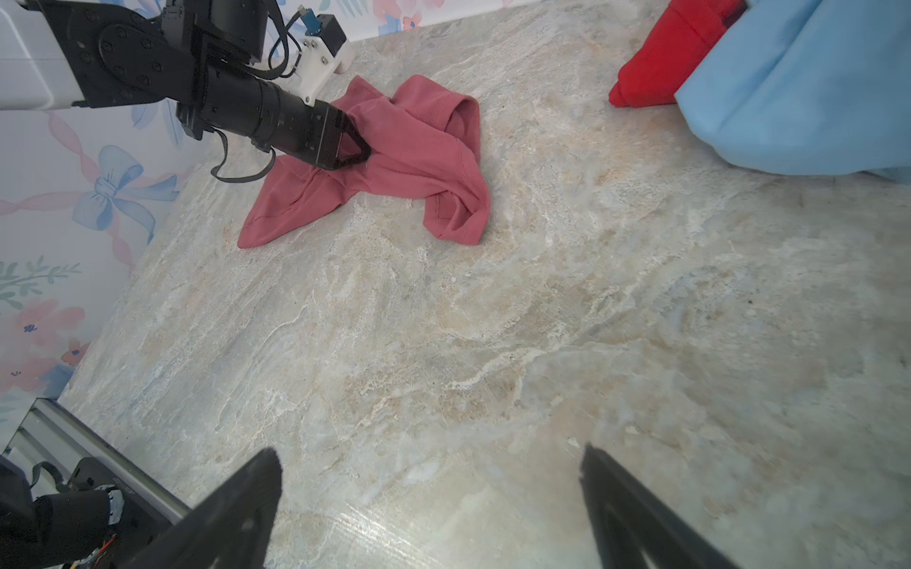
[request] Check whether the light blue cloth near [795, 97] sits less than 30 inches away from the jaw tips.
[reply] Yes
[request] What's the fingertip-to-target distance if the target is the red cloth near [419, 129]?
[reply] 14.0 inches
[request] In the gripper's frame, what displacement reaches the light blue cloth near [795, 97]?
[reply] 10.3 inches to the right; 3.8 inches up; 7.7 inches forward
